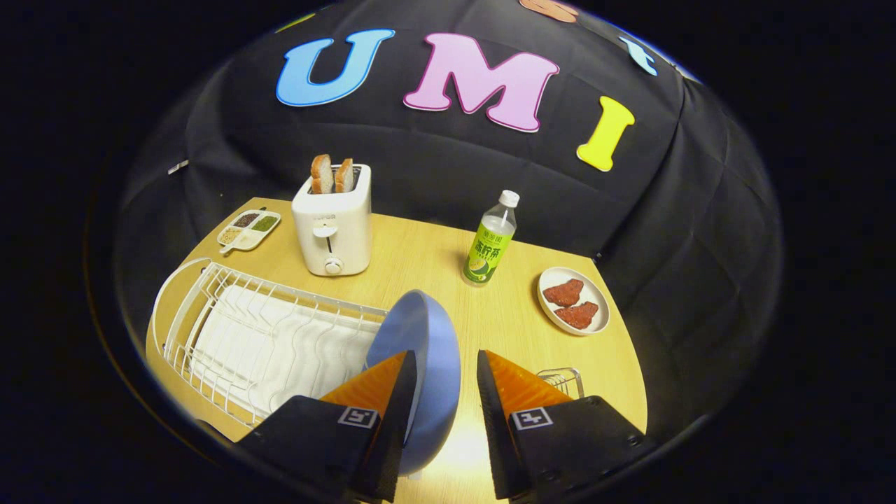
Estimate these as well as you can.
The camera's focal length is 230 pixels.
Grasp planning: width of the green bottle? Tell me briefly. The breadth of the green bottle is about 5.4 cm.
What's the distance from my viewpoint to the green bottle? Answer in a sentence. The z-distance from the camera to the green bottle is 34.1 cm.
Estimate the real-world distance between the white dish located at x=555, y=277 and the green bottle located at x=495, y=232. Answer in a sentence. The distance from the white dish located at x=555, y=277 to the green bottle located at x=495, y=232 is 23.9 cm.
